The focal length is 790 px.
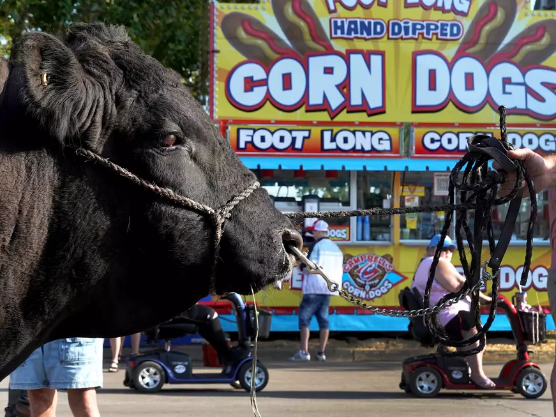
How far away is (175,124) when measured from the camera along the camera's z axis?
2.45 metres

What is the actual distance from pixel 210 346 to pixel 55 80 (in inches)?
314

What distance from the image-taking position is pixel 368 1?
1289 cm

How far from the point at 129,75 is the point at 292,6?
10724mm

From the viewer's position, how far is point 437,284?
8.71 m

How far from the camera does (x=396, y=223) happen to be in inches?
504

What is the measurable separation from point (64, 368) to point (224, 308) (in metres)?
7.77

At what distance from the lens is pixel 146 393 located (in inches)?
354

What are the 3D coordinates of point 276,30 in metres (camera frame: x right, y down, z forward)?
(-0.03, -2.87, 12.79)

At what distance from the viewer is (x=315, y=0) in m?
12.8

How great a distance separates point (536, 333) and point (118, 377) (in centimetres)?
523

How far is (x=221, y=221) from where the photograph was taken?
2.49 meters

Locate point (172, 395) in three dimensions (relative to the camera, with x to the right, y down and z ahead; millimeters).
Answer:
(-1189, 2111, 8935)

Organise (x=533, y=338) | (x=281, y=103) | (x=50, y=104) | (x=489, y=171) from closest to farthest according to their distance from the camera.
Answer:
(x=50, y=104)
(x=489, y=171)
(x=533, y=338)
(x=281, y=103)

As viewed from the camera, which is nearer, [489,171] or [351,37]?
[489,171]

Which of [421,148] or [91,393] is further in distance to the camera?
[421,148]

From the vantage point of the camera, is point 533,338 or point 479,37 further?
point 479,37

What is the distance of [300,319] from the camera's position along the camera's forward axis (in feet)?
37.2

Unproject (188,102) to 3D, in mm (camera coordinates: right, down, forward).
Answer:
(-287, -341, 2544)

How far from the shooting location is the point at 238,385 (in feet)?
30.5

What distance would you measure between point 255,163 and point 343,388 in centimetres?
433

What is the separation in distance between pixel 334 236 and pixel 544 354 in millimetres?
3704

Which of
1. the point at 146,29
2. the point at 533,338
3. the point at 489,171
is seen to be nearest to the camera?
the point at 489,171
